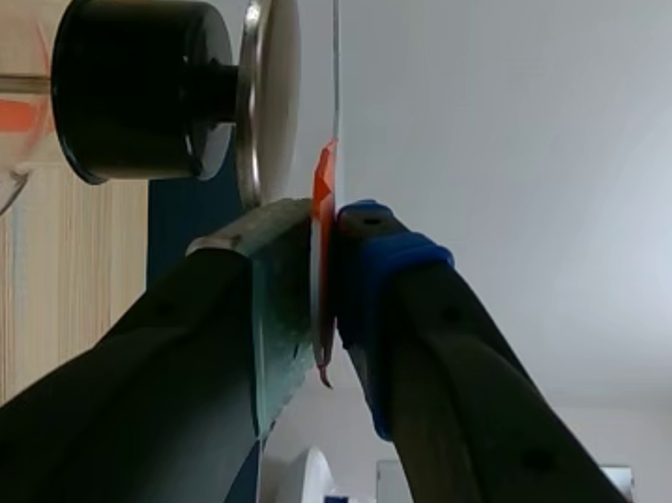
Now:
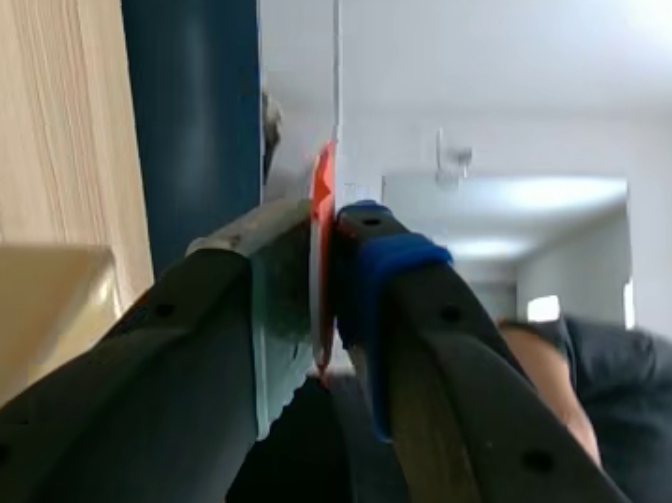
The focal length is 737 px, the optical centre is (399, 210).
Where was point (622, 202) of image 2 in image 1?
[632, 493]
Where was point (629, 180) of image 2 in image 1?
[634, 468]
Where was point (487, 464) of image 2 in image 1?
on the gripper
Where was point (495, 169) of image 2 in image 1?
hidden
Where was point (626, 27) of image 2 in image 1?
[617, 314]
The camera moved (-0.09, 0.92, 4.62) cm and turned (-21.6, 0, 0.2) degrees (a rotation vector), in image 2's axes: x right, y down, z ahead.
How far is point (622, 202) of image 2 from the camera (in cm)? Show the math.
In image 1: (632, 493)
Lens distortion: small
With the camera's turn undone = (632, 493) rotated by (21.6, 0, -0.2) degrees = (617, 202)
Shift in x = 617 - 622 = -5 px, too small to triangulate
Estimated depth ≈ 285.7 cm
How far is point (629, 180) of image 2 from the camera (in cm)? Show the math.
In image 1: (634, 468)
Lens distortion: small
With the camera's turn undone = (634, 468) rotated by (21.6, 0, -0.2) degrees = (621, 180)
Shift in x = 621 - 629 = -8 px, too small to triangulate
Estimated depth ≈ 281.5 cm
